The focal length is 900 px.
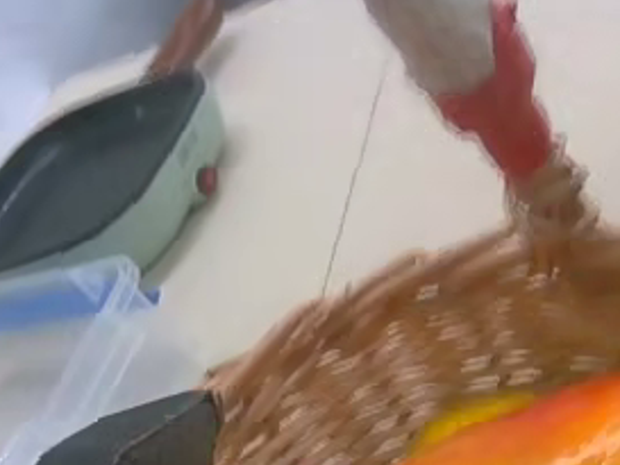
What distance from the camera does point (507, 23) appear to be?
0.18 m

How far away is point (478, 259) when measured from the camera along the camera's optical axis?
0.757 feet

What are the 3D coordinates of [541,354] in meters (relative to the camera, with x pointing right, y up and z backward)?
(0.063, -0.033, -0.238)

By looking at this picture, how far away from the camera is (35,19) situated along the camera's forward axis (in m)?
0.92

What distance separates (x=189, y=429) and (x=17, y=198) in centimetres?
72.9

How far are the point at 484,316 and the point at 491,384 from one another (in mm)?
23

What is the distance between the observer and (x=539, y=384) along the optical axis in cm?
24.4

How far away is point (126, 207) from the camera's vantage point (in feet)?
1.81

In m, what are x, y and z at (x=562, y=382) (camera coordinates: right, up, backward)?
(0.069, -0.041, -0.240)

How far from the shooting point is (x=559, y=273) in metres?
0.22

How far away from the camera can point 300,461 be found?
0.26 m

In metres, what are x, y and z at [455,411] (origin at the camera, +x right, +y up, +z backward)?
(0.041, -0.051, -0.247)

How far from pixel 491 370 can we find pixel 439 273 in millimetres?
34

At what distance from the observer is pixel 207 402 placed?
99mm

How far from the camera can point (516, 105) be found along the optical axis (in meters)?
0.18

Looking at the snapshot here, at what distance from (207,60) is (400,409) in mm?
682
